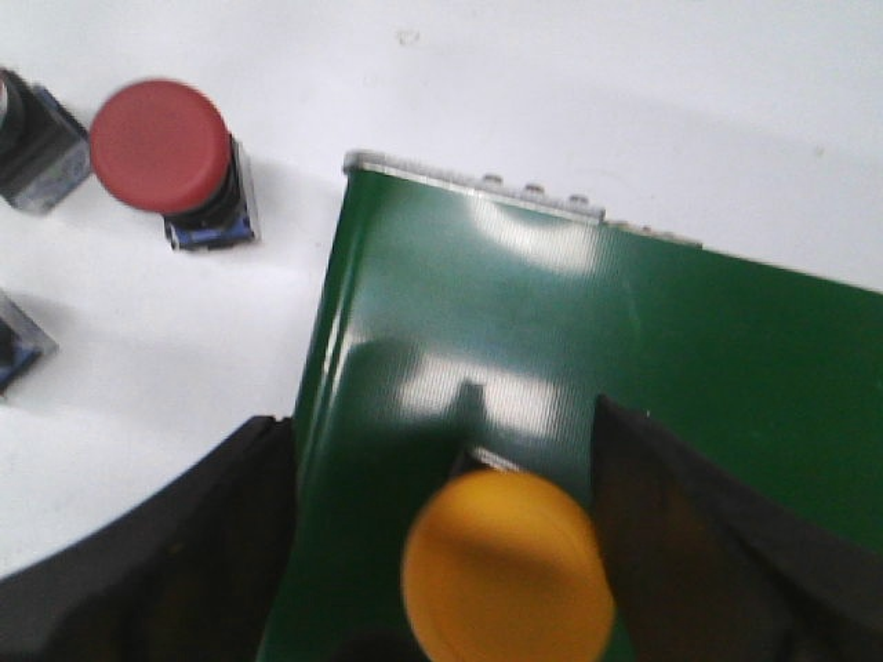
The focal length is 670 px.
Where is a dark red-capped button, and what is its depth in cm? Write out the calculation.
Pixel: (157, 137)
Opposite edges: (91, 146), (229, 146)
Apparent span = 229 - 91 = 138 px
Real span ≈ 3.8 cm
Distance from the camera = focal length · real span / apparent span = 670 · 3.8 / 138 = 18.4 cm
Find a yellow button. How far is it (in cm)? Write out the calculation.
Pixel: (504, 582)
Opposite edges: (403, 566), (602, 566)
Apparent span = 602 - 403 = 199 px
Real span ≈ 3.5 cm
Distance from the camera = focal length · real span / apparent span = 670 · 3.5 / 199 = 11.8 cm
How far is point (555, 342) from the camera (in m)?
0.207
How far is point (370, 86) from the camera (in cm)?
27.9
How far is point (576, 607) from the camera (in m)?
0.118
